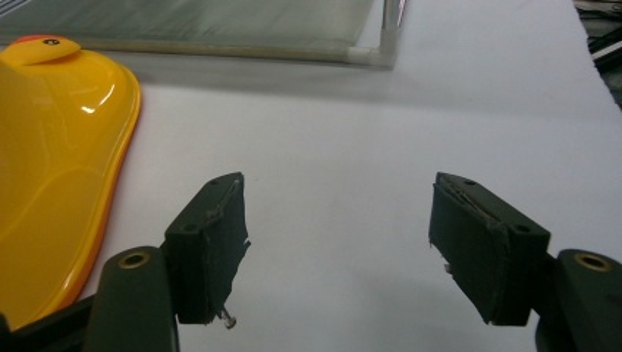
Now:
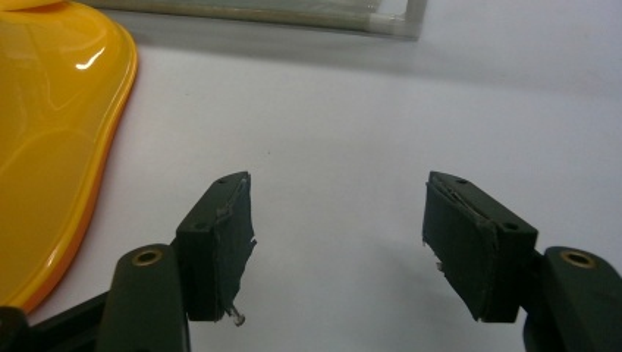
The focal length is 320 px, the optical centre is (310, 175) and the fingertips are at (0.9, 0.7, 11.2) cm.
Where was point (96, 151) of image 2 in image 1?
[105, 184]
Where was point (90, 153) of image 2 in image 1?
[100, 186]
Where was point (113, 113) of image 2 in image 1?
[120, 148]
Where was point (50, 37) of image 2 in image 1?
[65, 85]
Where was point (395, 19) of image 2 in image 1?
[371, 52]
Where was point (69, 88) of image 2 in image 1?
[81, 127]
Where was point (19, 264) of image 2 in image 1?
[40, 286]
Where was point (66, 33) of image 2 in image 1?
[79, 79]
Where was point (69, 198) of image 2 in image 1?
[82, 226]
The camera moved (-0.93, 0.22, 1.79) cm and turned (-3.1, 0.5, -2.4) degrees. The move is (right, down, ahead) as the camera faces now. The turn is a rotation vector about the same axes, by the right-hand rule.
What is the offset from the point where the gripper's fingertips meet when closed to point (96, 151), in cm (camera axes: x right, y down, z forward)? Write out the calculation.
Match in image 1: (105, 184)
Lens distortion: small
Without the rotation = (105, 184) rotated by (3.1, -0.5, 2.4) degrees = (101, 158)
Parallax in y = 158 - 151 = 7 px, too small to triangulate
Depth by eye: about 15.5 cm
Right of the camera = (x - centre x) * depth / focal length = (96 - 310) * 15.5 / 320 = -10.4 cm
Down from the camera = (y - centre y) * depth / focal length = (151 - 175) * 15.5 / 320 = -1.2 cm
From the fingertips = (right, down, depth) - fingertips = (-10.4, -1.2, 15.5) - (0.9, 0.7, 11.2) = (-11.3, -1.9, 4.3) cm
Is that point where the fingertips would close? no
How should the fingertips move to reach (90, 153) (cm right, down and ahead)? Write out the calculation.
Match in image 1: (100, 186)
Lens distortion: small
Without the rotation = (100, 186) rotated by (3.1, -0.5, 2.4) degrees = (96, 160)
Parallax in y = 160 - 153 = 7 px, too small to triangulate
Depth by eye: about 15.7 cm
Right of the camera = (x - centre x) * depth / focal length = (90 - 310) * 15.7 / 320 = -10.8 cm
Down from the camera = (y - centre y) * depth / focal length = (153 - 175) * 15.7 / 320 = -1.1 cm
From the fingertips = (right, down, depth) - fingertips = (-10.8, -1.1, 15.7) - (0.9, 0.7, 11.2) = (-11.7, -1.8, 4.5) cm
Is that point where the fingertips would close? no
